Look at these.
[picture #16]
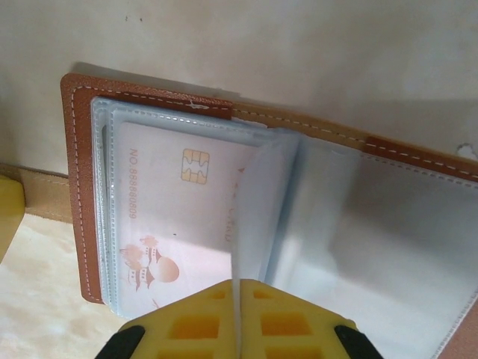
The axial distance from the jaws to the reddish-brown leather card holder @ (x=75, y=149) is 3 centimetres.
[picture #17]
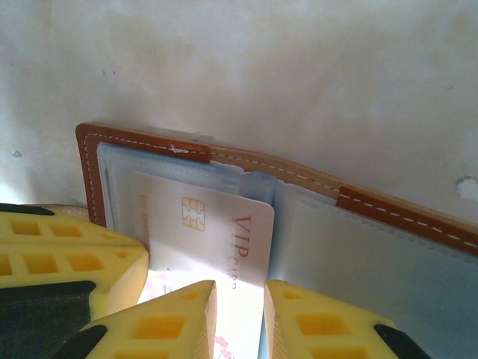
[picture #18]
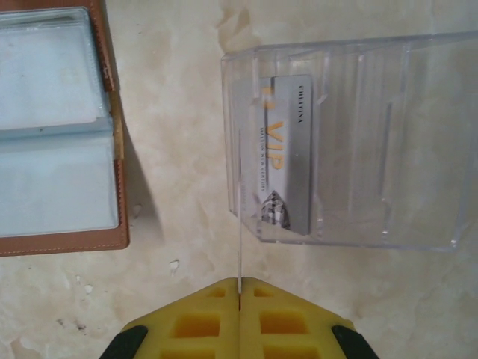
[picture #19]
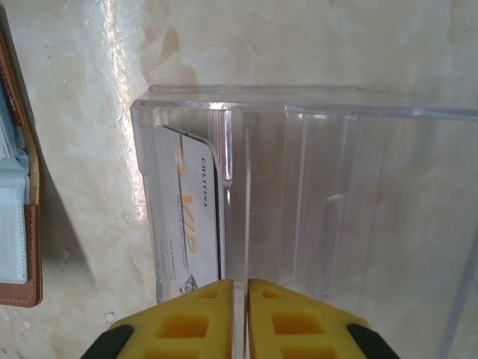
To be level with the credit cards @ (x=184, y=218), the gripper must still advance 4 centimetres.
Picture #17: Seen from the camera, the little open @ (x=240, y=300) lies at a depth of 10 centimetres.
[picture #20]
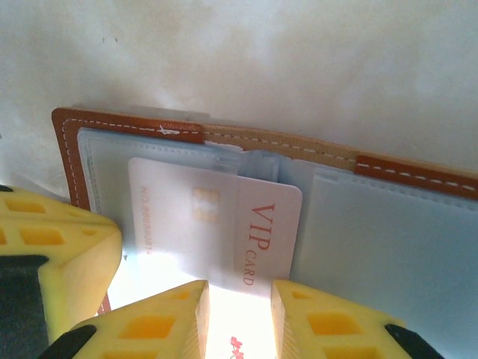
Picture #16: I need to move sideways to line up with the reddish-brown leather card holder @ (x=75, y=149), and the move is 6 centimetres left.
